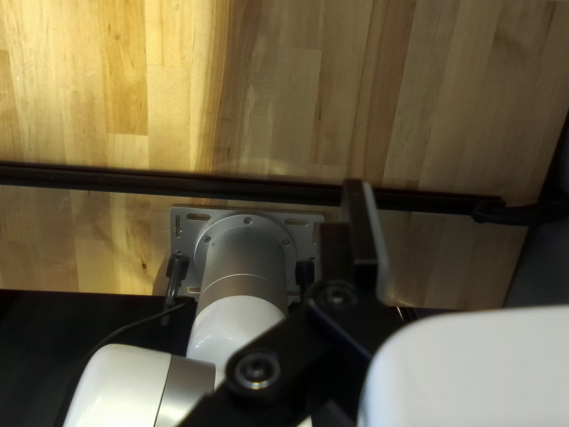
(1) In terms of distance to the camera, which is greater: the surface at (114, 365) or the surface at (66, 178)?
Solution: the surface at (66, 178)
(2) what is distance of the surface at (156, 178) to the camera
Give it in cm.
Solution: about 58.7 centimeters
(3) Tell me which of the surface at (269, 380) and the surface at (0, 33) sits nearer to the lens.
Solution: the surface at (269, 380)
(4) Say the depth of the surface at (333, 399). Give it in cm.
Solution: about 10.7 centimeters
(5) Give me the depth of the surface at (137, 159). Give it in cm.
Solution: about 58.8 centimeters
